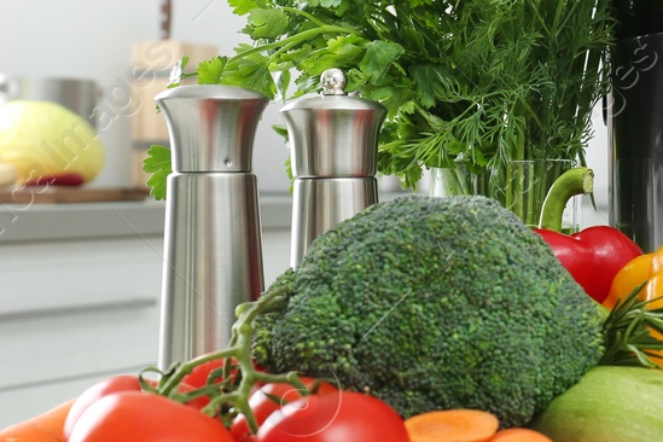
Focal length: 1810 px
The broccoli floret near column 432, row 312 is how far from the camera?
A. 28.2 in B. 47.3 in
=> A
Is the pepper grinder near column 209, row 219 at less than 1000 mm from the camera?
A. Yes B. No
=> A
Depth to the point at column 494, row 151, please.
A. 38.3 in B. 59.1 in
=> A
